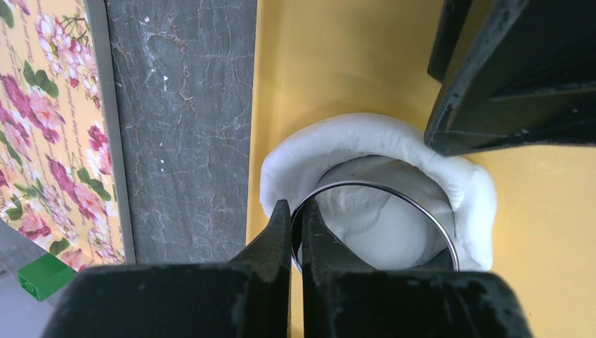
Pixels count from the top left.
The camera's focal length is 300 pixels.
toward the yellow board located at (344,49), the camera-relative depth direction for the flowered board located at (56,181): closer
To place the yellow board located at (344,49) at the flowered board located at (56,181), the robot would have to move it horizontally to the left in the image.
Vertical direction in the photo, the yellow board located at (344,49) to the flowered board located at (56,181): down.
